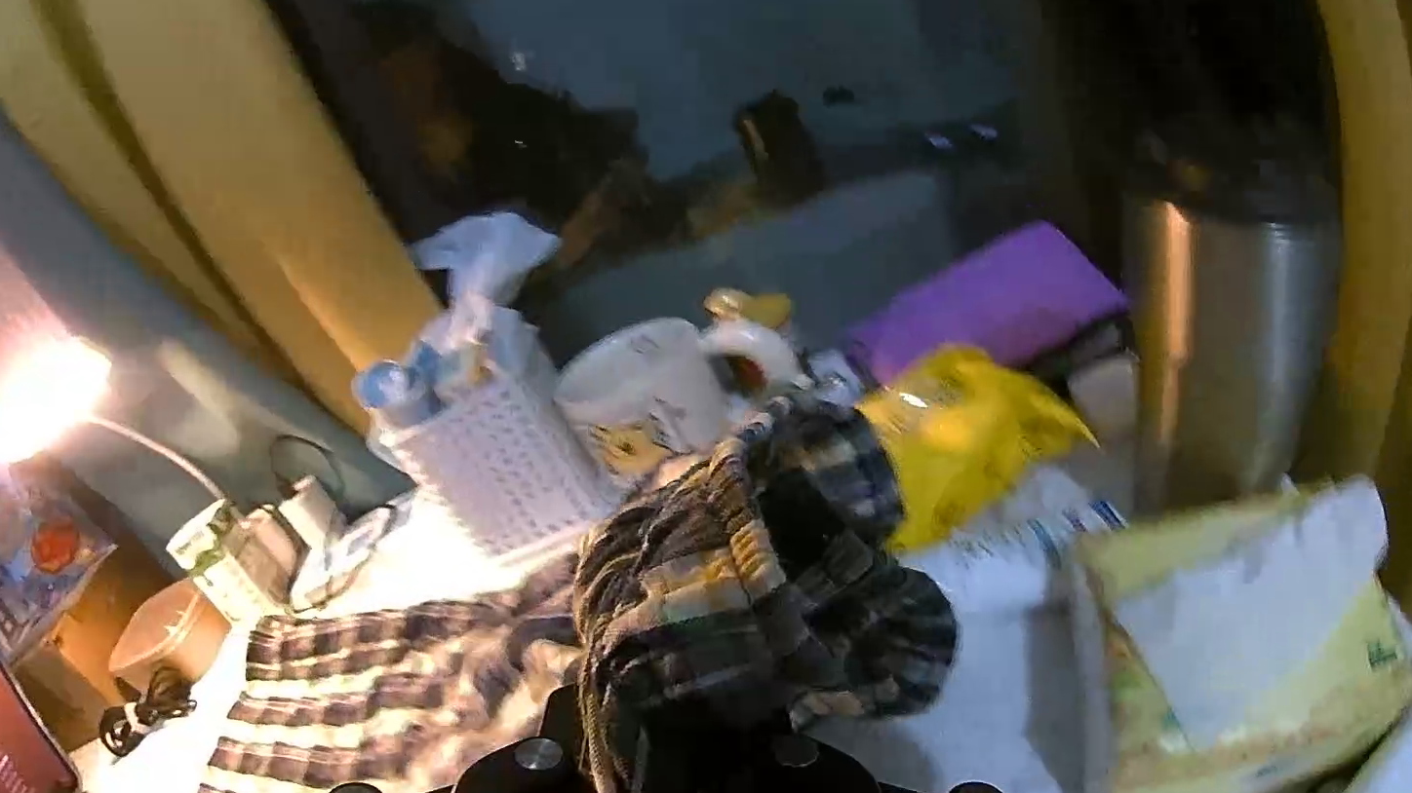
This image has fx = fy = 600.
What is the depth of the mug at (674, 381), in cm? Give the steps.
Actual size ≈ 12.7 cm
Edges: (580, 440), (763, 327)
Size in pixels = √((763 - 580)² + (440 - 327)²) = 215 px
Distance = focal length · actual size / size in pixels = 600 · 12.7 / 215 = 35.4 cm
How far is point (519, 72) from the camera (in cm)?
36.6
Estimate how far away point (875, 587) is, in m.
0.101
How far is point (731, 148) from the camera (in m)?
0.425
